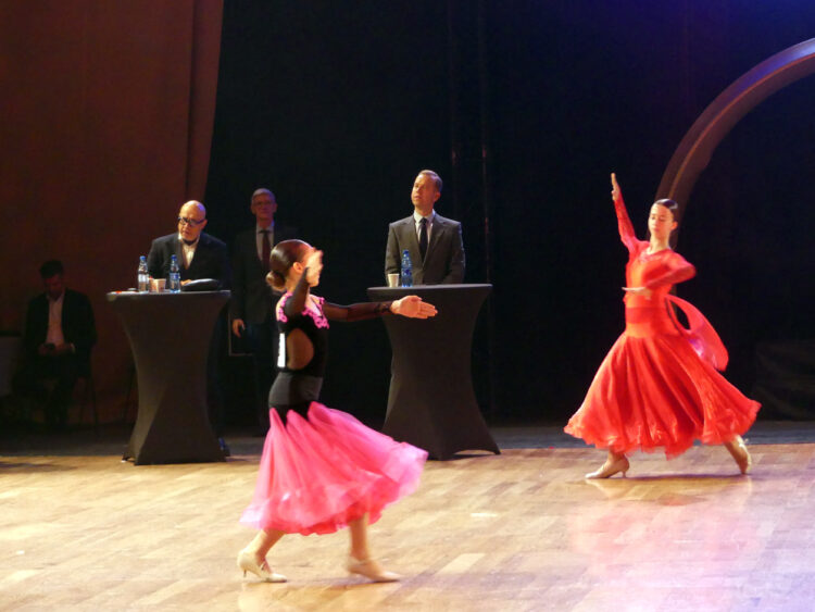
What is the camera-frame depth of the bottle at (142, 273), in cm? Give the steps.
Edge pixels: (143, 255), (143, 291)
True span across the view ≈ 23.4 cm
Span in pixels = 291 - 255 = 36 px
Focal length ≈ 3760 px
Distance = focal length · true span / span in pixels = 3760 · 23.4 / 36 = 2444.0 cm
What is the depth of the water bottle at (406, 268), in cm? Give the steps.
Edge pixels: (405, 249), (407, 287)
True span across the view ≈ 24.4 cm
Span in pixels = √((407 - 405)² + (287 - 249)²) = 38 px
Distance = focal length · true span / span in pixels = 3760 · 24.4 / 38 = 2414.3 cm
